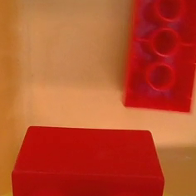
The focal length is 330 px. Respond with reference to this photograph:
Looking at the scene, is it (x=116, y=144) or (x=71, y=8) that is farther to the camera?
(x=71, y=8)

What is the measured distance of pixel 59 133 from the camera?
0.079 metres

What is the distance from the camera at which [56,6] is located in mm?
165

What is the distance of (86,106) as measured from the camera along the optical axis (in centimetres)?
17.5

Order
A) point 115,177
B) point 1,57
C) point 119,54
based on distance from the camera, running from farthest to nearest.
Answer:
point 119,54, point 1,57, point 115,177

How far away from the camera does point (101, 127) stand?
17.7 centimetres

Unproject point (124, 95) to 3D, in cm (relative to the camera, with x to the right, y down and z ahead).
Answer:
(1.2, -0.1, 15.4)

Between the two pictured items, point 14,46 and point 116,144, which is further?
point 14,46

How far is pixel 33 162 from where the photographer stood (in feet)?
0.223

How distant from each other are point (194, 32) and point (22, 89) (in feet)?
0.292

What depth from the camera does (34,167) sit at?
0.066 meters

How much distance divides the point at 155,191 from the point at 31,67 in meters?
0.117

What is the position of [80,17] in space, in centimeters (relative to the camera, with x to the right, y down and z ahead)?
(-0.9, -4.2, 16.7)

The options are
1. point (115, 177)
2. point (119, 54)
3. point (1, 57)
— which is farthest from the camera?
point (119, 54)

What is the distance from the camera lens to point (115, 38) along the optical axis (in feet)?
0.555

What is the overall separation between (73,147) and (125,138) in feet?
0.043

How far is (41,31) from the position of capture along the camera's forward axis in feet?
0.548

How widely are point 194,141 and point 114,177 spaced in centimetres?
12.4

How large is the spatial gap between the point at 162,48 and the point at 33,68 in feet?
0.218

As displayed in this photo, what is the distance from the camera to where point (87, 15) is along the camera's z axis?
16.7 cm

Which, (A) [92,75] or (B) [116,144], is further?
(A) [92,75]

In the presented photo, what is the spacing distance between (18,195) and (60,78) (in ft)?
0.359

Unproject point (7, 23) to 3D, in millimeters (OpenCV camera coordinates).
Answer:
(-44, -36, 156)
